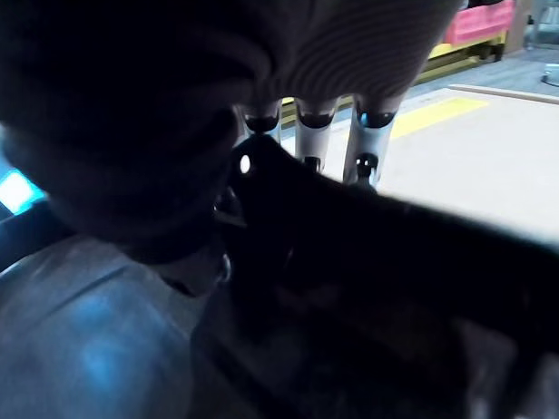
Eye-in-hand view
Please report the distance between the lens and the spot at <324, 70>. about 2.9 inches
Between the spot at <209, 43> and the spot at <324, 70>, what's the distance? about 1.3 inches
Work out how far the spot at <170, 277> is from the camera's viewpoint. about 3.2 inches
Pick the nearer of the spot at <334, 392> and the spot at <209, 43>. the spot at <209, 43>
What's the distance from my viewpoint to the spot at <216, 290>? about 4.7 inches
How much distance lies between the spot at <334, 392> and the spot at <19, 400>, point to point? about 5.2 inches
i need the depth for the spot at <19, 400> about 4.4 inches
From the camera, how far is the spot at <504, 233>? about 4.3 inches
